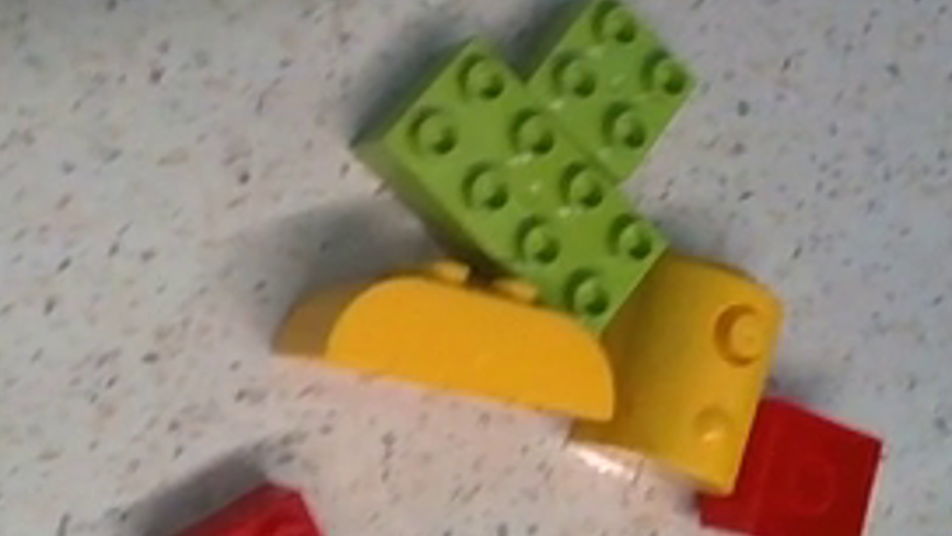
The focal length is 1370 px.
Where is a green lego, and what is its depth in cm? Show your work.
Location: (470, 148)
Endpoints: (416, 92), (617, 307)
Span in pixels = sqrt((617 - 416)^2 + (307 - 92)^2) = 294 px
Actual span: about 6.3 cm
Distance from the camera = focal length * actual span / span in pixels = 1370 * 6.3 / 294 = 29.4 cm
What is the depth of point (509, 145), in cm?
28.5
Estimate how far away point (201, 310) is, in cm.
27.4
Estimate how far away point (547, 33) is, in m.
0.31
